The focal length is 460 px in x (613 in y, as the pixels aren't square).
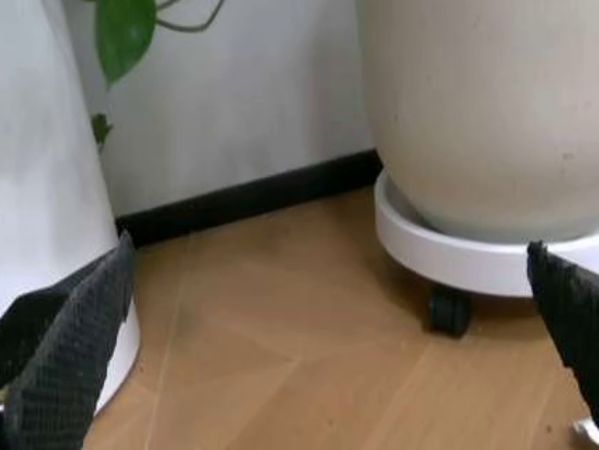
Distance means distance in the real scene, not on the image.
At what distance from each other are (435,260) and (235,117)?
1.808 ft

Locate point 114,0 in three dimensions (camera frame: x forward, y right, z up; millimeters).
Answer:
(451, -184, 167)

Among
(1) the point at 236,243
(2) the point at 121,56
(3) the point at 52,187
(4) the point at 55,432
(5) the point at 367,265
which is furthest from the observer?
(1) the point at 236,243

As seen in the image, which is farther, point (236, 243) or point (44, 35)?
point (236, 243)

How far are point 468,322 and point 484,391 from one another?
3.90 inches

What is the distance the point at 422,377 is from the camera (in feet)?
1.851

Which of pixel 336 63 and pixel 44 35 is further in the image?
pixel 336 63

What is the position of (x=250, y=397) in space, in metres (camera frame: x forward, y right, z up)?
(0.591, -0.063, -0.171)

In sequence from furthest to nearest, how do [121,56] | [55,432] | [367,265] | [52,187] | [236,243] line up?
[236,243] → [367,265] → [52,187] → [121,56] → [55,432]

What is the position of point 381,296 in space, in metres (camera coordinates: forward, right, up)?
(0.714, 0.129, -0.084)

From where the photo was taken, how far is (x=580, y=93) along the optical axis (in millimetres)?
460

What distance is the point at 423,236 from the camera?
59.0cm

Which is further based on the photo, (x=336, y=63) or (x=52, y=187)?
(x=336, y=63)

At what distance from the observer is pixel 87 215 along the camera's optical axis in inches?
23.43

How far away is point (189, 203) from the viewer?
1.015 meters

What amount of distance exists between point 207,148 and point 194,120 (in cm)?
5.2

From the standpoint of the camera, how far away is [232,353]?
668 mm

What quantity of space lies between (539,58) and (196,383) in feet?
1.674

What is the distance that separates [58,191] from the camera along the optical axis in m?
0.548

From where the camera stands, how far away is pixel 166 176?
1009 mm

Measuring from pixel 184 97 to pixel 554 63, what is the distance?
718mm

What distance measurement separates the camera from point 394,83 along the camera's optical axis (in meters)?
0.561

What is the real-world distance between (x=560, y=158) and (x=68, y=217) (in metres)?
0.571
